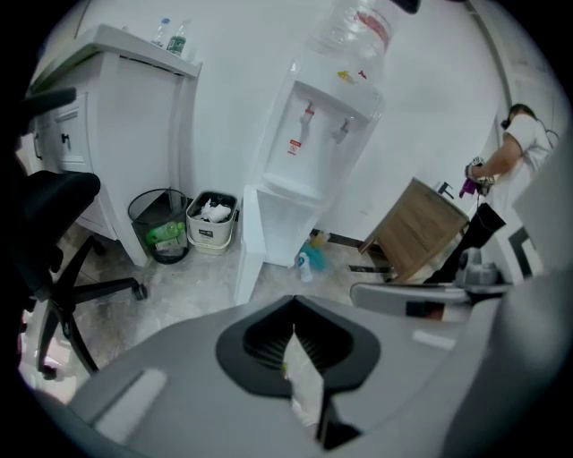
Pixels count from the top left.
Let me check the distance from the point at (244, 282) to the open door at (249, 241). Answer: 11.9 cm.
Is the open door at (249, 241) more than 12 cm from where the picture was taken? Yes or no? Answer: Yes.
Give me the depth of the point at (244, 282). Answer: 30.5 cm.
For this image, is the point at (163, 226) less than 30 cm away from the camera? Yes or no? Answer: No.
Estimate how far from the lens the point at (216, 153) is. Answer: 54.9 cm.
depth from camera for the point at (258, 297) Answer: 54.2 cm.
